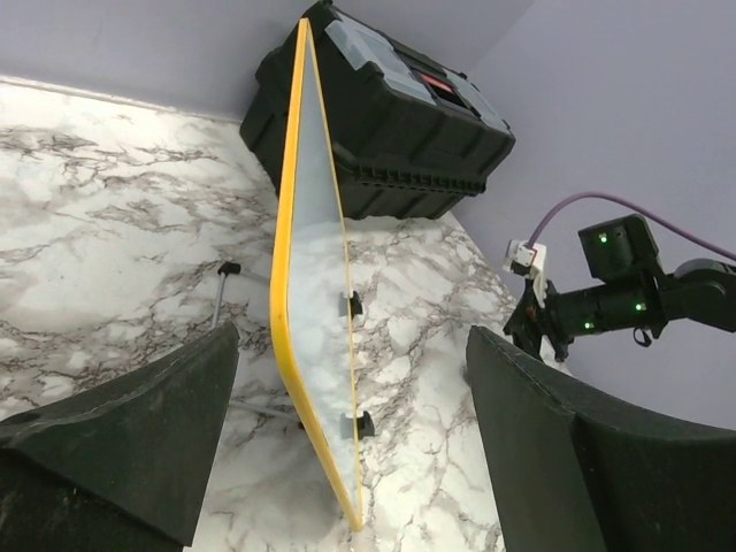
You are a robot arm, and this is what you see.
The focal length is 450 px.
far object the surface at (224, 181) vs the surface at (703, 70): surface at (703, 70)
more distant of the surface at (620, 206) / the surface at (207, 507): surface at (620, 206)
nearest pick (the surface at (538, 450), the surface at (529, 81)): surface at (538, 450)
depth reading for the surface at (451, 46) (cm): 80
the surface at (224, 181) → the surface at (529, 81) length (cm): 62
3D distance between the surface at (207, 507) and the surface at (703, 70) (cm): 89
